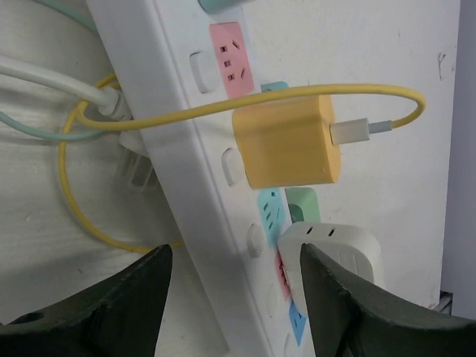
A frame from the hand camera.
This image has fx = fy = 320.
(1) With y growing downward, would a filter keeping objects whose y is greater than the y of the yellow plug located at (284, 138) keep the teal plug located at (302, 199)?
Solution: Yes
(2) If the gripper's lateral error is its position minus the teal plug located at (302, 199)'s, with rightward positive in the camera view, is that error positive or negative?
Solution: Negative
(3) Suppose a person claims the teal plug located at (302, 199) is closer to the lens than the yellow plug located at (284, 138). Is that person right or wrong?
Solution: Wrong
